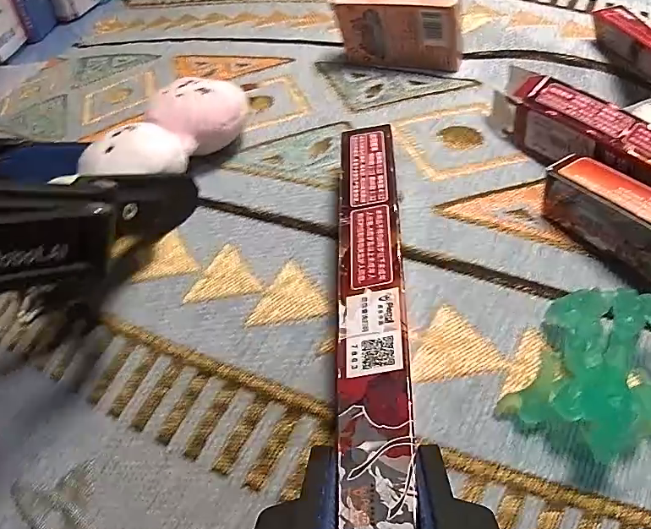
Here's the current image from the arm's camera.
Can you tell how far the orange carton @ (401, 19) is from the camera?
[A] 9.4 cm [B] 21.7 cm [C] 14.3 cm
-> B
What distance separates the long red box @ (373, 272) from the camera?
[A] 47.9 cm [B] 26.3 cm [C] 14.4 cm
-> C
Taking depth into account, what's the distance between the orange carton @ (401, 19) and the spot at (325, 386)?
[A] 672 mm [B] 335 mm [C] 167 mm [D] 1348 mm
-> C
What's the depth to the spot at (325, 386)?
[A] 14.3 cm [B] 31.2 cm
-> A
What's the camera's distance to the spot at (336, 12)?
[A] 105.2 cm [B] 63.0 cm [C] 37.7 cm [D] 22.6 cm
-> D
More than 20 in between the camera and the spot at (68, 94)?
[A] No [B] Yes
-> A
